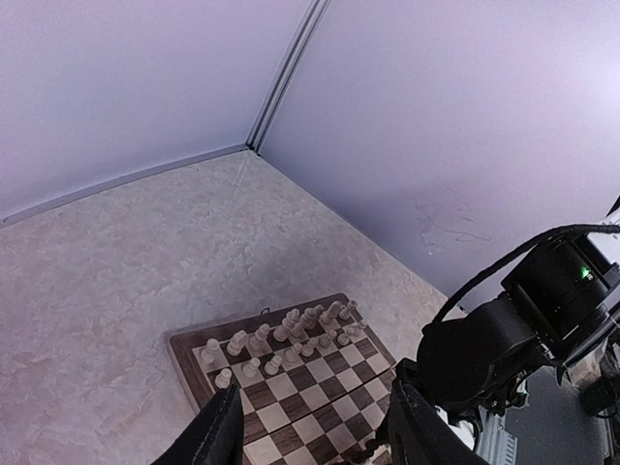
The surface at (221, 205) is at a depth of 0.615m.
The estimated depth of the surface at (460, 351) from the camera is 0.192m.
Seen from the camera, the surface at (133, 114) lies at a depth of 0.509m.
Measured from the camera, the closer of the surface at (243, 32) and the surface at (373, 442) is the surface at (373, 442).
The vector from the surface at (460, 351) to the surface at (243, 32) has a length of 0.655m.
